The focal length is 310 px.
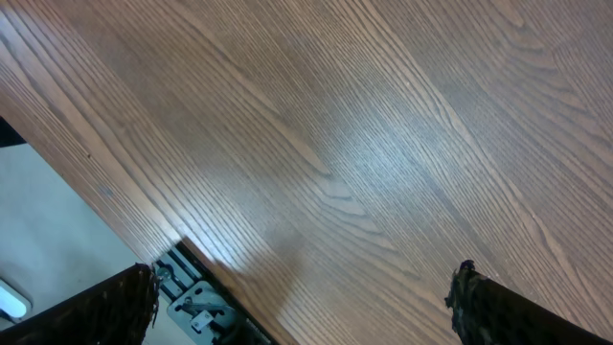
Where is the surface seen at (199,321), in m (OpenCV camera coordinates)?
(-0.137, 0.187, 0.391)

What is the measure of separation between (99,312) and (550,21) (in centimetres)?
48.2

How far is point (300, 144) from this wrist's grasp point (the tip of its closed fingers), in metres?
0.296

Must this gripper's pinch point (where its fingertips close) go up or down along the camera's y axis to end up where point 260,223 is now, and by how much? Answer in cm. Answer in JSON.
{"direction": "down", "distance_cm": 3.1}

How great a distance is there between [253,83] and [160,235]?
0.229 meters

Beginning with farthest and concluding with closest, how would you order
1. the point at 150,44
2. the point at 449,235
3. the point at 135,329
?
the point at 449,235
the point at 150,44
the point at 135,329

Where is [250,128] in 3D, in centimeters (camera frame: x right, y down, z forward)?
(-7.0, -5.4, 38.1)

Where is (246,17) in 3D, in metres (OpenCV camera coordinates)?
(-0.071, -0.182, 0.362)

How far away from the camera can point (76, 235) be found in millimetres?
409

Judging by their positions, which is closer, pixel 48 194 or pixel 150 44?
pixel 150 44

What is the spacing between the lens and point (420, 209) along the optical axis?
15.44 inches

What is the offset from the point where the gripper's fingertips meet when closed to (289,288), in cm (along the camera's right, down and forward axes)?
(-2.3, 12.0, 31.7)

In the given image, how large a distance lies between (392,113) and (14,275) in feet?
1.798

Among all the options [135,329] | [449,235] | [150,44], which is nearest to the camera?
[135,329]

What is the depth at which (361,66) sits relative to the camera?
367mm

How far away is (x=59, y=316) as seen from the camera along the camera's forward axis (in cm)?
6.3

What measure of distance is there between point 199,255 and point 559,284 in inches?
18.66

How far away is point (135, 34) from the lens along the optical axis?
0.367 metres

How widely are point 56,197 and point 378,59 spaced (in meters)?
0.443

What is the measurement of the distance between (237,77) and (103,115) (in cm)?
17.3

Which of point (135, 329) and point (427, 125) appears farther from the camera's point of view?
point (427, 125)

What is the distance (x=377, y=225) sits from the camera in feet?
1.301

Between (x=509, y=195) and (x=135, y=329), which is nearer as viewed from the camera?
(x=135, y=329)

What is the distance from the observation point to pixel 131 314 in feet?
0.276

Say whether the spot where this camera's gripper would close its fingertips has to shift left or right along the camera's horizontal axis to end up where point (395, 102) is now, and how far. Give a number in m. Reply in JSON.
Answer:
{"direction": "right", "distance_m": 0.106}

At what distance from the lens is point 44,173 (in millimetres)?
394

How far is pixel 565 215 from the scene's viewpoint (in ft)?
1.278
